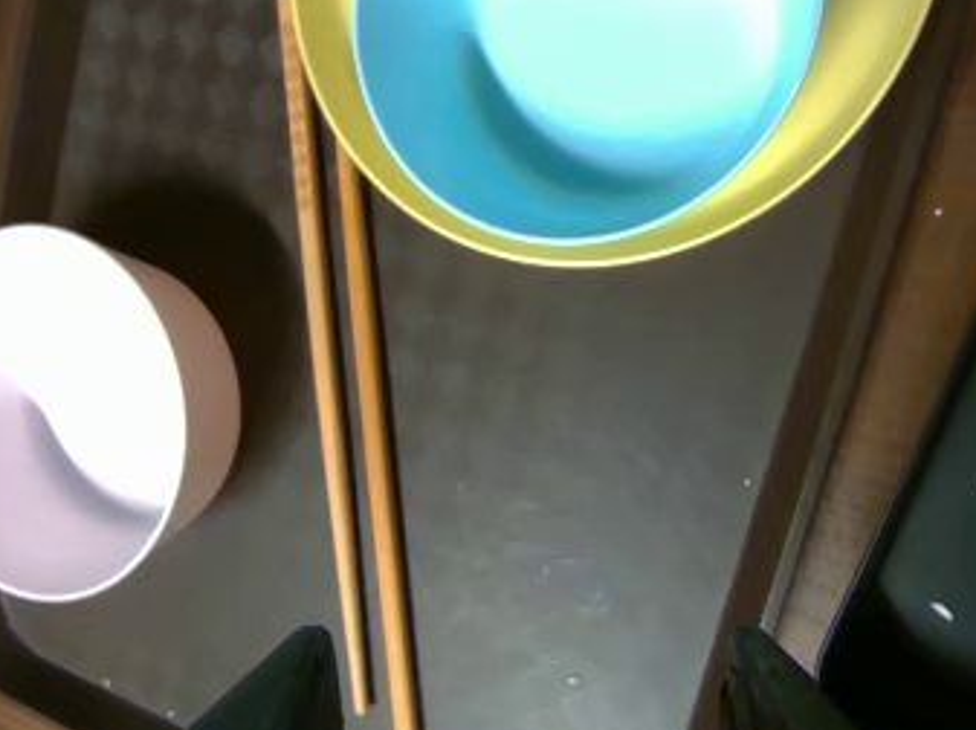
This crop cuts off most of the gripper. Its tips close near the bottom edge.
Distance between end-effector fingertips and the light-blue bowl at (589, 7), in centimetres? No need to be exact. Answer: 23 centimetres
